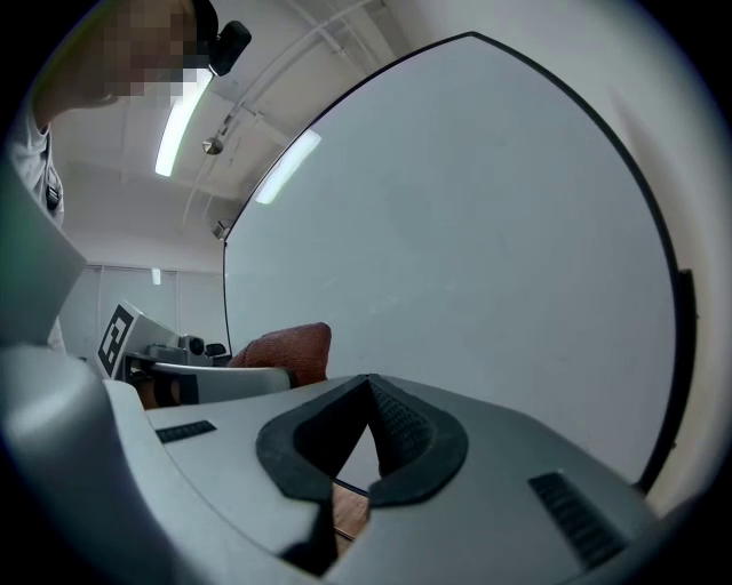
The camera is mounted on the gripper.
How far from the camera would you say pixel (482, 184) is? (Unit: m) Reply in plain English.
Answer: It's 0.156 m away.
Identify whichever of pixel (333, 239) and pixel (474, 295) lies farther from the camera. Reply in plain English.
Answer: Probably pixel (333, 239).
I'm trying to tell which is farther from the camera, pixel (413, 209) or pixel (275, 254). Reply in plain English.
Answer: Pixel (275, 254) is deeper.
In this picture, how far from the camera is pixel (485, 241)? (Unit: m) Reply in plain English.
Answer: It's about 0.158 m away.
I want to know how far pixel (275, 254) is from pixel (474, 295). (Unit: m) Reply in plain English.
Answer: roughly 0.416 m
What's the range from the camera to pixel (276, 264)? (Unit: m) Reply in plain English.
Answer: Its depth is about 0.383 m.
